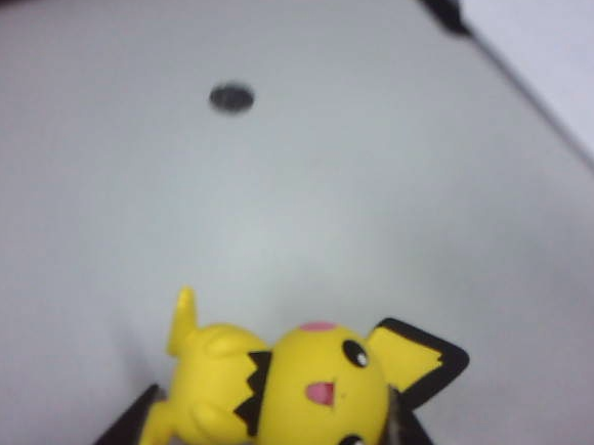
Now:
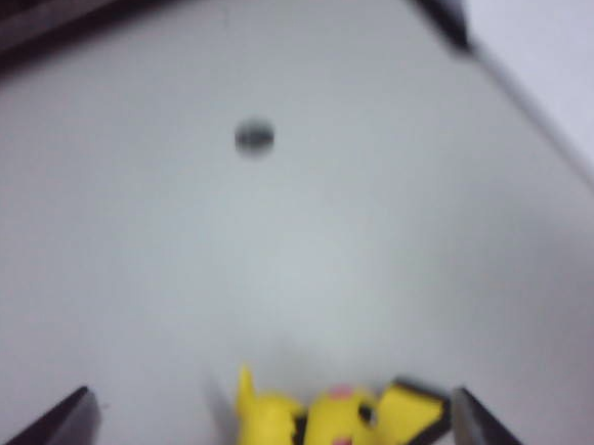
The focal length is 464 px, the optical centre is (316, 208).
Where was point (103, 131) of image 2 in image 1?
[61, 76]
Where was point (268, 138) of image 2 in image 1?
[247, 100]
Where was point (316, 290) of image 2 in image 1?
[290, 261]
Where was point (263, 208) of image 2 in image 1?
[236, 172]
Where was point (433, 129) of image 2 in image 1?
[421, 106]
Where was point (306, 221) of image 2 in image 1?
[282, 189]
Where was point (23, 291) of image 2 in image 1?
out of view
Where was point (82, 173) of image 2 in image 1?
[33, 119]
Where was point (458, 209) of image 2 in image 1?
[443, 188]
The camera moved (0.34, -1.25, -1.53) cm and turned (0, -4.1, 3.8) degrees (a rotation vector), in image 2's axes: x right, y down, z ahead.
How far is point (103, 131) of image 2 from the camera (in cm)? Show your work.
Match in image 1: (61, 76)
Lens distortion: small
Corrected for the turn = (61, 76) rotated by (0, 4.1, -3.8) degrees = (95, 96)
Disparity in y = 96 - 131 = -35 px
Pixels from centre = 96 - 208 = -112 px
Depth = (focal length * move down - pixels from centre * move ahead) / disparity = (464 * (-1.25) - (-112) * (-1.53)) / (-35) = (-580 - 171.36) / (-35) = -751.36 / (-35) = 21.5 cm
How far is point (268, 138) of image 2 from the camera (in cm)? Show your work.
Match in image 1: (247, 100)
Lens distortion: small
Corrected for the turn = (247, 100) rotated by (0, 4.1, -3.8) degrees = (274, 105)
Disparity in y = 105 - 138 = -33 px
Pixels from centre = 105 - 208 = -103 px
Depth = (focal length * move down - pixels from centre * move ahead) / disparity = (464 * (-1.25) - (-103) * (-1.53)) / (-33) = (-580 - 157.59) / (-33) = -737.59 / (-33) = 22.4 cm
